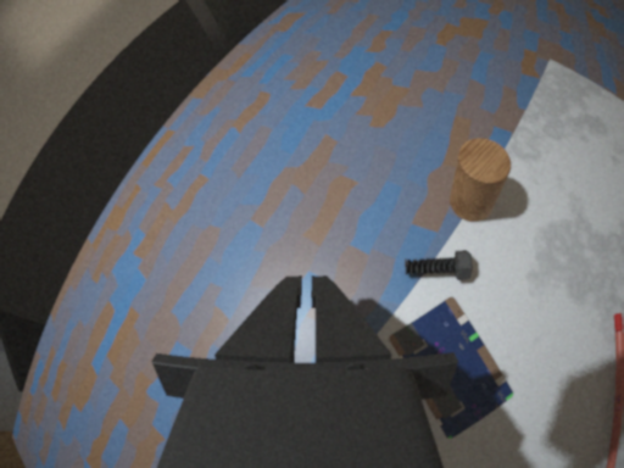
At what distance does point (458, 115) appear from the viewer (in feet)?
0.836

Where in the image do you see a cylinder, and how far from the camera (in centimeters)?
[479, 178], 16.6 centimeters

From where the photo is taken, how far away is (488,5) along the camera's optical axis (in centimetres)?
32.3

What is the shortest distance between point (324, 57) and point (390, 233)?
0.828 ft

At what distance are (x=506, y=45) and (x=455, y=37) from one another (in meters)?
0.068

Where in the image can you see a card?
[472, 373]

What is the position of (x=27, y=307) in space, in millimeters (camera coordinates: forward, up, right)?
(1549, -551, -2125)

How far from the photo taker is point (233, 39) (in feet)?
6.370

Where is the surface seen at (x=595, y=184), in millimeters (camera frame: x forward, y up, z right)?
(188, 44, 252)

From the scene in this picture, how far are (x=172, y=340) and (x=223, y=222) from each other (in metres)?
0.118

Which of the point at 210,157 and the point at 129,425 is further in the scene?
the point at 210,157

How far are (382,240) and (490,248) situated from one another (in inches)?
3.29

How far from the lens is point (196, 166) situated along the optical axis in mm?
320

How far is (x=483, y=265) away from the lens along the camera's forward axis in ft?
0.648

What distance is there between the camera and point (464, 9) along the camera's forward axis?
1.078ft

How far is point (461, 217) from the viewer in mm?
214

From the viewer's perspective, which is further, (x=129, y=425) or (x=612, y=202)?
(x=129, y=425)

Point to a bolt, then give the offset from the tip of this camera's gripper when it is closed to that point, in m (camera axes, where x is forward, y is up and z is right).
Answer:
(443,265), offset (0.017, 0.006, 0.091)

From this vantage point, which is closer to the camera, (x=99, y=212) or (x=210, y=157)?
(x=210, y=157)

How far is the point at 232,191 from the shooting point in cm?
28.8

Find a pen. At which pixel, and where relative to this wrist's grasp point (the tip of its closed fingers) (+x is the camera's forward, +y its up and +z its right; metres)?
[618, 391], offset (-0.057, -0.086, 0.223)
